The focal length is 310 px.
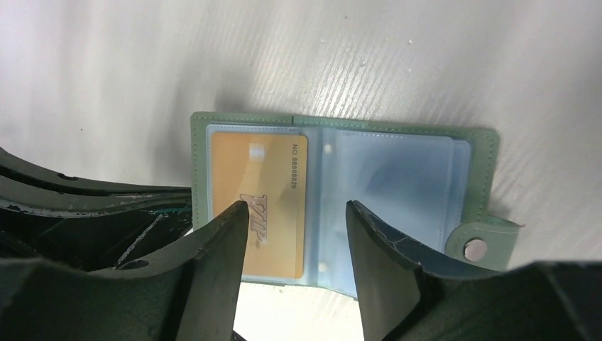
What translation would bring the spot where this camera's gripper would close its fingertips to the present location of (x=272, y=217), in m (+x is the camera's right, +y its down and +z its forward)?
(-0.014, 0.010, 0.030)

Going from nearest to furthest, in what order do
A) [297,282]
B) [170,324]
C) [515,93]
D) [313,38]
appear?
[170,324]
[515,93]
[313,38]
[297,282]

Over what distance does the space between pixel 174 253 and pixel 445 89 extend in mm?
133

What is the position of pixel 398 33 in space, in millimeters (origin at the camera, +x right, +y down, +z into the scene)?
(47, -66, 146)

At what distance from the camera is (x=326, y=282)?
0.182 m

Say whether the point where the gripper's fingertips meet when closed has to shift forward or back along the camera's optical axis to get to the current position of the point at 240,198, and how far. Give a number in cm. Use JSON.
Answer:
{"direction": "forward", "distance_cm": 3.2}

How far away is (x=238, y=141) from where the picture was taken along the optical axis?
0.176m

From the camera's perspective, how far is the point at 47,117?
275 mm

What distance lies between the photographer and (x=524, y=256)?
0.469ft

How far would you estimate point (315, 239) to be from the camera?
177 millimetres

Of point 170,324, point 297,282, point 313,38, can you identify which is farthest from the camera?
point 297,282

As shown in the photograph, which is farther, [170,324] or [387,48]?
[387,48]

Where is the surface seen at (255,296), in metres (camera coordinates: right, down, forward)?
(-0.031, 0.089, 0.217)

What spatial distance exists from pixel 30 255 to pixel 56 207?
22 mm

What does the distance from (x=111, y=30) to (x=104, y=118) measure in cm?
6.7

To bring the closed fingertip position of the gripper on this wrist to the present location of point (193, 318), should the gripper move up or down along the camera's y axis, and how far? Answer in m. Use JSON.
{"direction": "down", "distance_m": 0.020}

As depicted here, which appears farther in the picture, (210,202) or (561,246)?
(210,202)

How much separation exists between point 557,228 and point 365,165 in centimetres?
8.9

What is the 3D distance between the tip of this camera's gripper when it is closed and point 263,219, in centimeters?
3.9

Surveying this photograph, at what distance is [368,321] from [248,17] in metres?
0.166

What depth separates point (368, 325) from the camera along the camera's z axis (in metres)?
0.109

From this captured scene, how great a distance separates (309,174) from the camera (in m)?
0.170

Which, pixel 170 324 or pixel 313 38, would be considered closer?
pixel 170 324

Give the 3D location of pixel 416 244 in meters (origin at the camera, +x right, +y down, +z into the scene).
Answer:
(0.034, 0.021, 0.090)

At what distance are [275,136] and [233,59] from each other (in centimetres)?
5.7

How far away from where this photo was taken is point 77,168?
271 mm

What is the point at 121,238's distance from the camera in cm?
16.8
